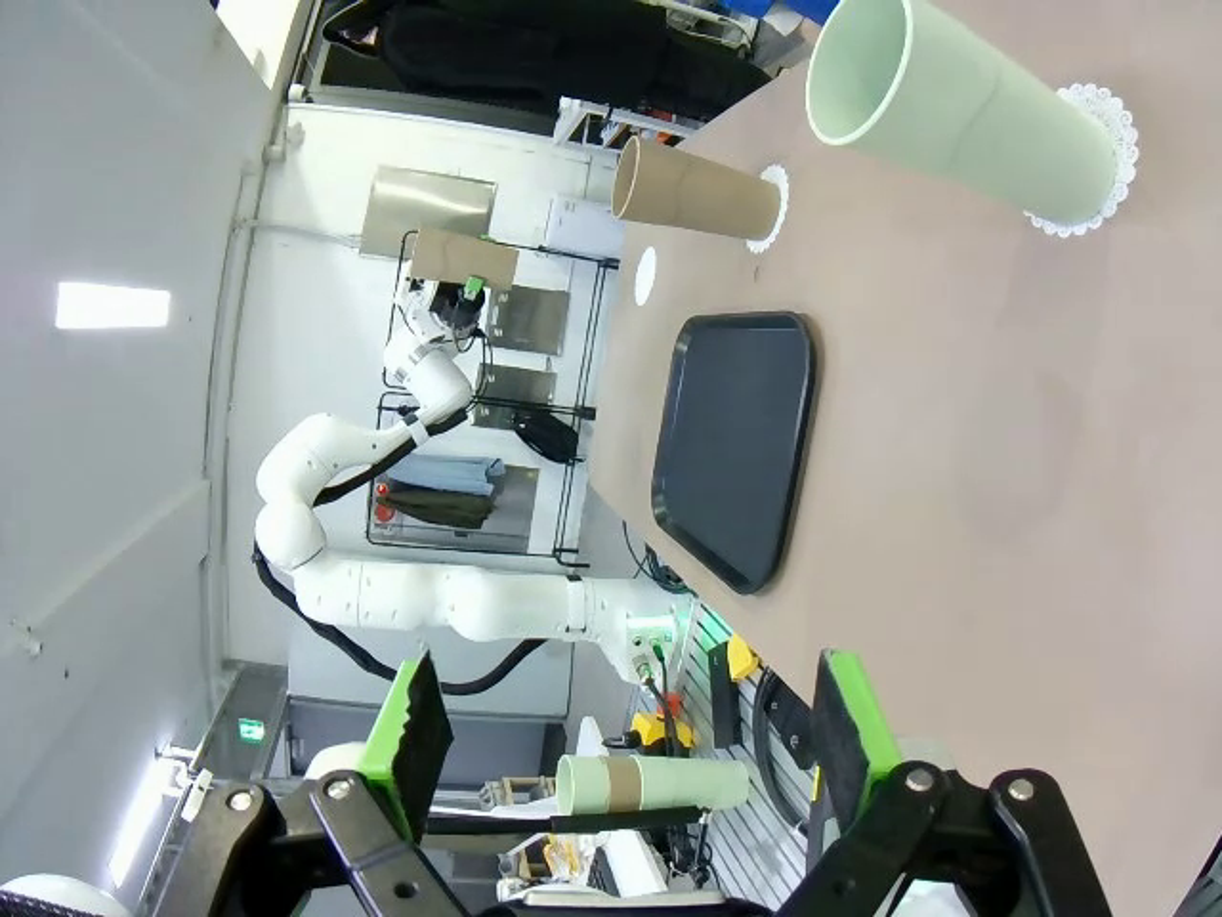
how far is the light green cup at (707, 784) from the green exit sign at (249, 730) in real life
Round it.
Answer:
That's roughly 452 centimetres.
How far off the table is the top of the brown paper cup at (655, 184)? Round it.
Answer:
Its top is 16 centimetres up.
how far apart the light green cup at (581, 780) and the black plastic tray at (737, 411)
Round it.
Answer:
Around 48 centimetres.
